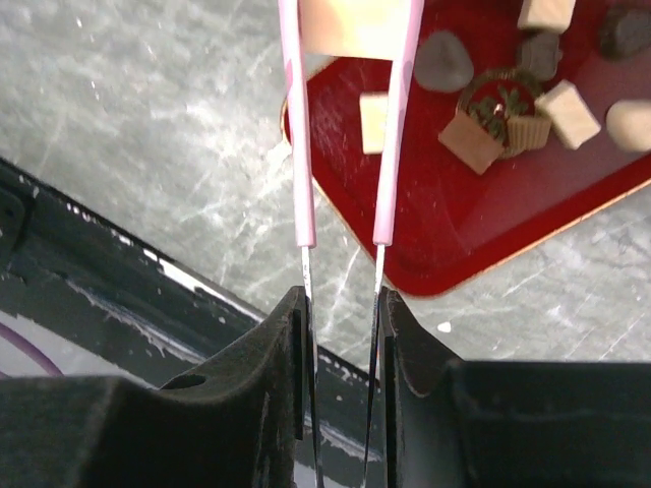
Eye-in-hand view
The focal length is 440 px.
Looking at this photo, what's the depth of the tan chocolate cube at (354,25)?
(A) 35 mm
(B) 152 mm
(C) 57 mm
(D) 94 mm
B
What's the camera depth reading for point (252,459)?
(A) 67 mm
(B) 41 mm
A
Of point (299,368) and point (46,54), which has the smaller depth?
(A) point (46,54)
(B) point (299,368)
B
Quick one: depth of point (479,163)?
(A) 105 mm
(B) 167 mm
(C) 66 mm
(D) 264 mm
D
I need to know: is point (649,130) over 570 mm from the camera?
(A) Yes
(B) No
B
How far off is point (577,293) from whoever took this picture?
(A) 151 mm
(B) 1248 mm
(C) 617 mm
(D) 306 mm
D
